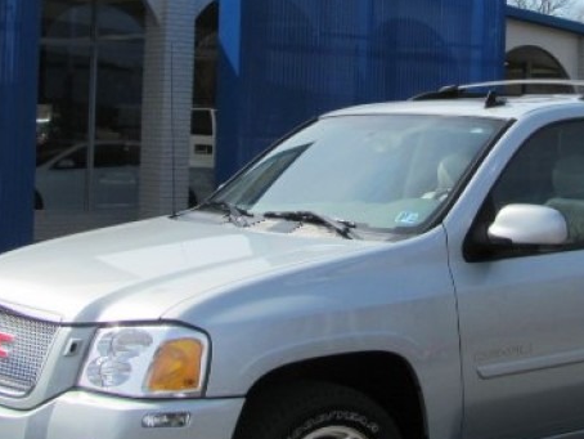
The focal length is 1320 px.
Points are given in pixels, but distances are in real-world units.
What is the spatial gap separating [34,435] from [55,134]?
14232mm

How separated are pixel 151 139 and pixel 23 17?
15.2ft

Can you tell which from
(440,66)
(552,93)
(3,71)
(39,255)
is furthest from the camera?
(440,66)

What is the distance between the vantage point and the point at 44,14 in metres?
18.4

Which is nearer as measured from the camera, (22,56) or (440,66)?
(22,56)

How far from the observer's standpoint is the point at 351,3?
1479 centimetres

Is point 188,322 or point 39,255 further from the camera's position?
point 39,255

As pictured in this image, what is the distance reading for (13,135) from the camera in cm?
1298

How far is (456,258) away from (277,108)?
9.33 meters

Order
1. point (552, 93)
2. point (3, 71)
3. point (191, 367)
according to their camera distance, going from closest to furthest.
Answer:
1. point (191, 367)
2. point (552, 93)
3. point (3, 71)

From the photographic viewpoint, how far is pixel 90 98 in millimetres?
18537

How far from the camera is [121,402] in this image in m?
4.37

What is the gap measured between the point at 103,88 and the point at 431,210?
14.0 m

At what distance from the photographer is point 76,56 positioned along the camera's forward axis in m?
18.5

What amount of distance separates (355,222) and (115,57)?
13.9 meters

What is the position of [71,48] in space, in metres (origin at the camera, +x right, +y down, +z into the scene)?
(-3.06, -2.38, 18.43)

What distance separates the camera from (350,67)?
14855 millimetres

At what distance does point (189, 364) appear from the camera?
14.4ft

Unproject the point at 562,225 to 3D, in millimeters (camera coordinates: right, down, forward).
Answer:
(1026, 25, 4977)

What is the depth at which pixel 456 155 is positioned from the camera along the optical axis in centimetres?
549

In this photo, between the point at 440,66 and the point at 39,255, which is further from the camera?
the point at 440,66

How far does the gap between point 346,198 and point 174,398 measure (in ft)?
5.01

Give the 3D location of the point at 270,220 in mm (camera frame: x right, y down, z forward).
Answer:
(-88, 4, 5587)
